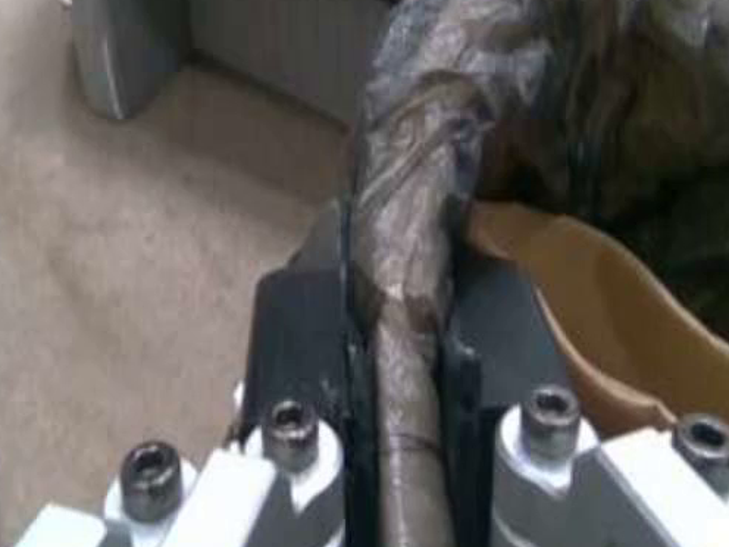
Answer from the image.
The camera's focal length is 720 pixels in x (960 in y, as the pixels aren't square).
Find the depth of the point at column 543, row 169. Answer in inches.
about 6.5 inches
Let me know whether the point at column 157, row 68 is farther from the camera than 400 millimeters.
yes
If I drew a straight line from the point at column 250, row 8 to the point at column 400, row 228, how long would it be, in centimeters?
about 73.7 centimeters
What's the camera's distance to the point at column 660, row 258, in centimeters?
about 19.0 centimeters
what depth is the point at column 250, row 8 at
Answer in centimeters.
about 81.0 centimeters
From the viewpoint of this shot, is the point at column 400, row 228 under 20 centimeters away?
yes
